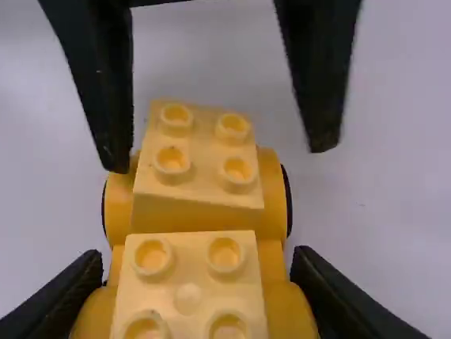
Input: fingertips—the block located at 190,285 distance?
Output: The block located at 190,285 is 2.7 centimeters away.
